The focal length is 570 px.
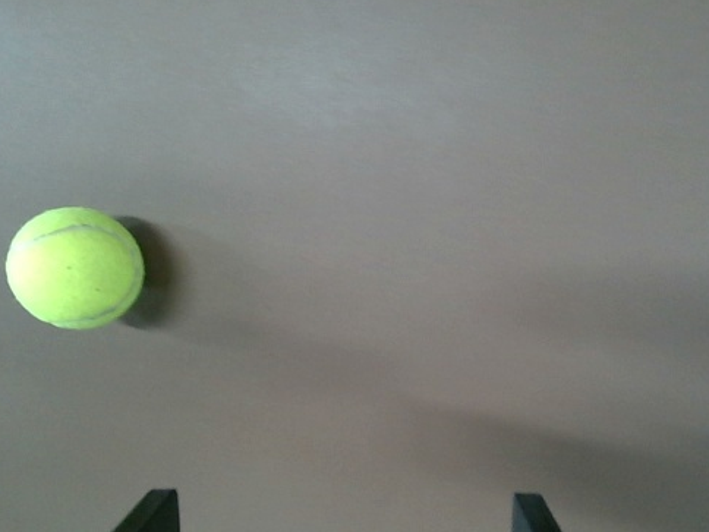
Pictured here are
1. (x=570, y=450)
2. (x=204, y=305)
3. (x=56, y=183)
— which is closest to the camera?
(x=570, y=450)

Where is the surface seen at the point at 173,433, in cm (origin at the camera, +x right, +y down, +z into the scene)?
(-11.2, 10.4, 35.3)

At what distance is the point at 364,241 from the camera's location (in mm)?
297

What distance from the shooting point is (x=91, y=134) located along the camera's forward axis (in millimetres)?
344

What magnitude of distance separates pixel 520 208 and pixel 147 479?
0.286 metres

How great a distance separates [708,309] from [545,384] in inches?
3.22

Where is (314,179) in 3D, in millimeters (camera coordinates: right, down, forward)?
(-21, -45, 302)

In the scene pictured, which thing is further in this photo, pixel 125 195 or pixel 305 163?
pixel 125 195

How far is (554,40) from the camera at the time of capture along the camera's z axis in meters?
0.256

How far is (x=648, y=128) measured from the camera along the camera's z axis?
24.7cm

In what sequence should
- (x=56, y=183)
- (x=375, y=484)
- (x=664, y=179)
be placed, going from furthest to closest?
(x=56, y=183), (x=375, y=484), (x=664, y=179)

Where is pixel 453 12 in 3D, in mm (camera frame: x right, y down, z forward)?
(47, -118, 269)

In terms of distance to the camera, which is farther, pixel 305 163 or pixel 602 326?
pixel 305 163

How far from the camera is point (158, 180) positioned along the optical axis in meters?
0.332

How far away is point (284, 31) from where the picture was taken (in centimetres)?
29.7

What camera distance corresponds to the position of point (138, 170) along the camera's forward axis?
0.336m

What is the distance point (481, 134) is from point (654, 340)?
127 mm

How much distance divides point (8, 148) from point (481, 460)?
1.114ft

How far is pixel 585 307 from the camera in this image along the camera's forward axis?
0.265 metres

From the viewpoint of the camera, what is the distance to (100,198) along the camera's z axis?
0.347 meters

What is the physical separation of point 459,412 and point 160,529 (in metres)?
0.186

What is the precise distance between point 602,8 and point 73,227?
27.4cm

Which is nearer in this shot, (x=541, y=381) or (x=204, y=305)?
(x=541, y=381)
